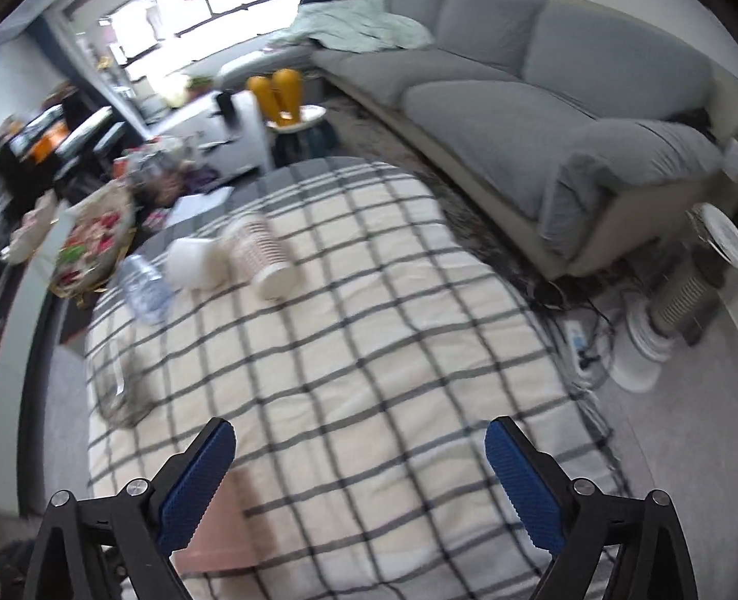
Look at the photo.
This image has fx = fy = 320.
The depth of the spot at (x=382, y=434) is 251 millimeters.
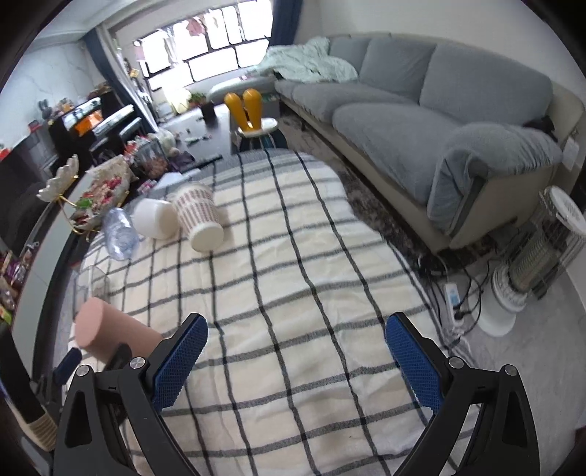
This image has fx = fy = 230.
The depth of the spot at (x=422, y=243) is 821 millimeters.
